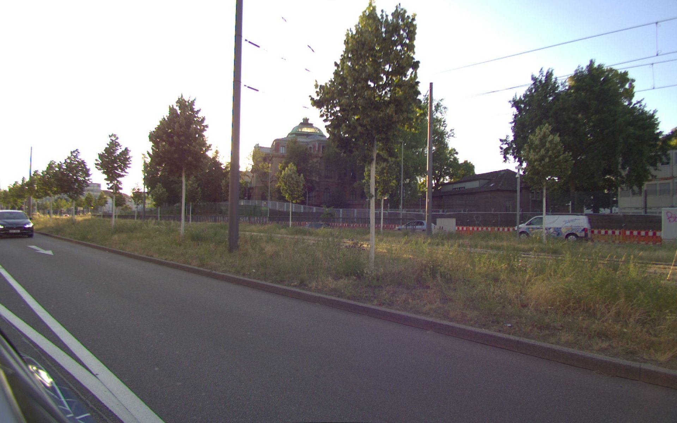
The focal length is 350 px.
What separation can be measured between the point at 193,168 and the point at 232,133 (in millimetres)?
4020

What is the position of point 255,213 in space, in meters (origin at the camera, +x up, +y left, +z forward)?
(-0.61, 13.56, 61.37)

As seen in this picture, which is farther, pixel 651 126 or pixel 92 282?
pixel 651 126

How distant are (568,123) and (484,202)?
24300mm

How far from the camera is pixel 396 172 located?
24655 millimetres

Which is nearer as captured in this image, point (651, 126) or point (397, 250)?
point (397, 250)

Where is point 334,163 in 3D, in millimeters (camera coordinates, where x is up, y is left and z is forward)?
(9422, -154, 72777)

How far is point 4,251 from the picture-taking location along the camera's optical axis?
44.9 feet

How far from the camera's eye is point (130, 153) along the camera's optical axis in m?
21.5

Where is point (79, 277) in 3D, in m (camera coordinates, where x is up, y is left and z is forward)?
(-1.49, 5.81, 8.06)

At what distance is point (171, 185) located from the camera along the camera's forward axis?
260 ft

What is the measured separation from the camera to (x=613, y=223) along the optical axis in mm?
28038

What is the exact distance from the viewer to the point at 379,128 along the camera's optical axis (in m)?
7.30

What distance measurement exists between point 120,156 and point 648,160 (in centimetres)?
4400

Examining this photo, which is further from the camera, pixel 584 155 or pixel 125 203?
pixel 125 203

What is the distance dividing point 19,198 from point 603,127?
2752 inches

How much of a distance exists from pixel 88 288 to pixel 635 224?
34693mm

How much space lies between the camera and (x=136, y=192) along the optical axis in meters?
58.6

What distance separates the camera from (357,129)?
7302 mm

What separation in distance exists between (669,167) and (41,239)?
5196cm

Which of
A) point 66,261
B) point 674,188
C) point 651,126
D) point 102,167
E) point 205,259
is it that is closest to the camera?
point 205,259

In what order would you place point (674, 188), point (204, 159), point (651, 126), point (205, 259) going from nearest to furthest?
point (205, 259) → point (204, 159) → point (651, 126) → point (674, 188)

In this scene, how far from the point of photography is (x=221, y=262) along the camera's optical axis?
30.5 feet
